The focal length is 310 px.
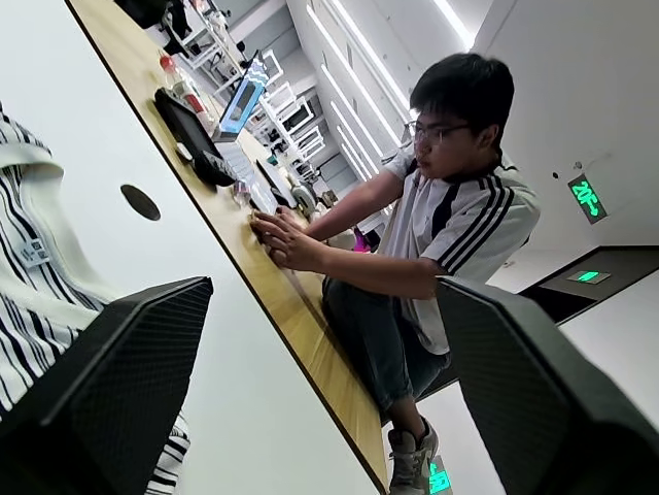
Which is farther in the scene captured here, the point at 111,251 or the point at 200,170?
the point at 200,170

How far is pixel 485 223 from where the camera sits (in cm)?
72.6

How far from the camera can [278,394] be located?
1.247 feet

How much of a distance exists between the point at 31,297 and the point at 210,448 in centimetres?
16.3

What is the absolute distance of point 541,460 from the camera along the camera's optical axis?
5.6 cm

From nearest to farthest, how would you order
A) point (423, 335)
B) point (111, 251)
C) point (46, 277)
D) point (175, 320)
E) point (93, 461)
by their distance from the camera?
1. point (93, 461)
2. point (175, 320)
3. point (46, 277)
4. point (111, 251)
5. point (423, 335)

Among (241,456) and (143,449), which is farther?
(241,456)

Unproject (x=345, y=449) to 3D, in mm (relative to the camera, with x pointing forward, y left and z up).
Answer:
(455, -27, -265)

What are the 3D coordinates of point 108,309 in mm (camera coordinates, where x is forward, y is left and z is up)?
(70, 49, -10)

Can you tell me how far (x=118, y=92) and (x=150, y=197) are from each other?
8.32 inches

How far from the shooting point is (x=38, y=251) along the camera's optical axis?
0.196m

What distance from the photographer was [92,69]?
42.6 centimetres

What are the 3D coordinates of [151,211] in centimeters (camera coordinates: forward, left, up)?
(36.1, 20.2, 6.3)

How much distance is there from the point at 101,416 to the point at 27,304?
0.173m

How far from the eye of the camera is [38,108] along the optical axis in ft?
0.952

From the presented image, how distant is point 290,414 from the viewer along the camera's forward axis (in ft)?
1.245

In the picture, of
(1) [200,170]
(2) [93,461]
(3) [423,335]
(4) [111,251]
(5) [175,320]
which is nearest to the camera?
(2) [93,461]

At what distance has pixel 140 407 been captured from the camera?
0.069 m

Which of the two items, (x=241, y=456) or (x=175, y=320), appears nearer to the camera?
(x=175, y=320)

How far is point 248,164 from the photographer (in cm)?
98.7

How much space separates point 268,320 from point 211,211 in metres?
0.210

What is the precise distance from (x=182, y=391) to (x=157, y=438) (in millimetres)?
14

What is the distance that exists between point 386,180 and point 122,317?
96.6 cm
